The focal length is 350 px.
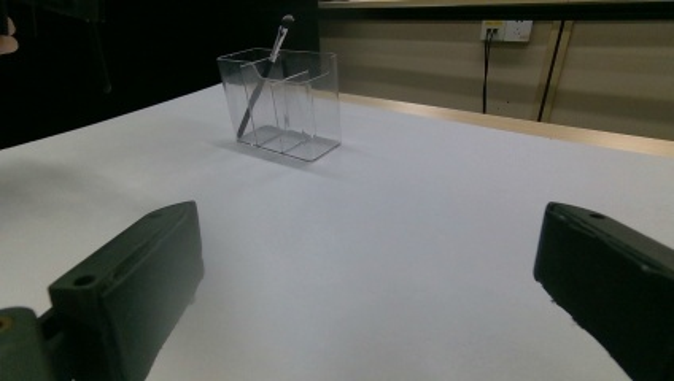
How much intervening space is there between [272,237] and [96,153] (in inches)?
12.51

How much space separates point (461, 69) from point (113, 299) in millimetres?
1557

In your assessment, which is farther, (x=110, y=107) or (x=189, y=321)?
(x=110, y=107)

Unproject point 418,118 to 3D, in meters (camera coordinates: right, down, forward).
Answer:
(0.107, -0.093, 0.451)

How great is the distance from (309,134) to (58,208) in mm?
252

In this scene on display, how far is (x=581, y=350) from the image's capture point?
0.17 metres

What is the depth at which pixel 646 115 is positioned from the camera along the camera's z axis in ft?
3.83

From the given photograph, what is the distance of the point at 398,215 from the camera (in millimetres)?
279

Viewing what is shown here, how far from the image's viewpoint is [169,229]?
74 mm

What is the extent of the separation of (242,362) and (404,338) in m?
0.09

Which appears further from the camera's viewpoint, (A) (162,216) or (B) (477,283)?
(B) (477,283)

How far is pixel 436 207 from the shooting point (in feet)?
0.93

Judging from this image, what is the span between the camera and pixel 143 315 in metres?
0.06

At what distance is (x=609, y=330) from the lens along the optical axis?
0.07 m

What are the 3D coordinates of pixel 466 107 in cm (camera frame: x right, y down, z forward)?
(55.8, -35.5, 148.0)

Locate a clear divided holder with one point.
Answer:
[283, 102]

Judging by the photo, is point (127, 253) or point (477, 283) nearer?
point (127, 253)

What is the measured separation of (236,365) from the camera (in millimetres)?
180
